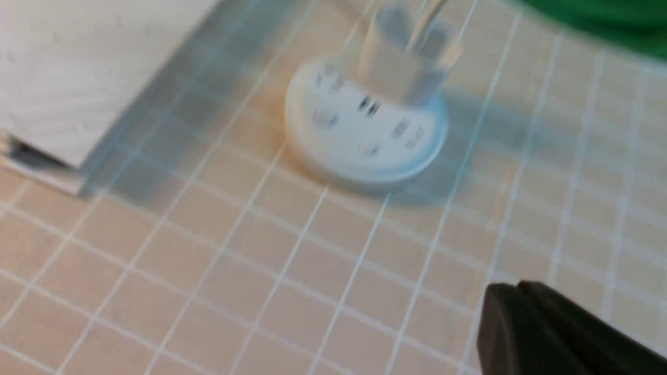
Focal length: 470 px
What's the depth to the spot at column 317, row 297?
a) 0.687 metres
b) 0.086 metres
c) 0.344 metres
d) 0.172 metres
c)
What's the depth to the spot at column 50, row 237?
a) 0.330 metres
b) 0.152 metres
a)
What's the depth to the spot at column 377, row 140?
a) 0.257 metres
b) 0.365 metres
b)
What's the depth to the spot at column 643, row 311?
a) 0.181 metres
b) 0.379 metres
b)
